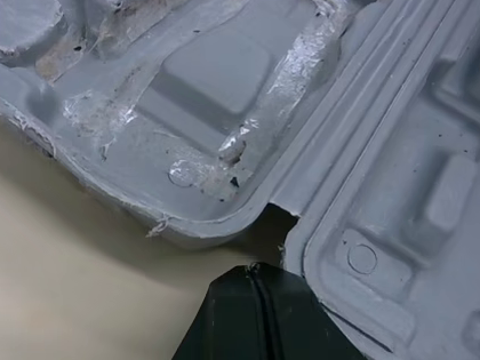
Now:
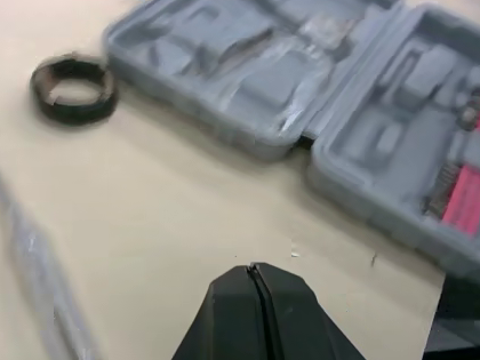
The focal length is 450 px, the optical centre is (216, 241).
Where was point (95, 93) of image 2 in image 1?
out of view
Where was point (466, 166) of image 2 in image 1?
out of view
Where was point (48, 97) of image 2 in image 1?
out of view
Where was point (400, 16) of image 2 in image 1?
out of view
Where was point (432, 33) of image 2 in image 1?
out of view
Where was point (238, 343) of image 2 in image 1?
on the gripper
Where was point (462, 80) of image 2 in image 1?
out of view
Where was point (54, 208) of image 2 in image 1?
out of view
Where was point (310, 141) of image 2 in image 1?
moved
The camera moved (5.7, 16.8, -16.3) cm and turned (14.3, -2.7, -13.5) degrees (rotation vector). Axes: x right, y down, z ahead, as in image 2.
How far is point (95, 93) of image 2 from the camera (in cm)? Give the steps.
Same point in image 1: out of view, so can't triangulate
Estimated depth ≈ 23.5 cm
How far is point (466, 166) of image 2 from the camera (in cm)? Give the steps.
Same point in image 1: out of view, so can't triangulate
Estimated depth ≈ 22.3 cm
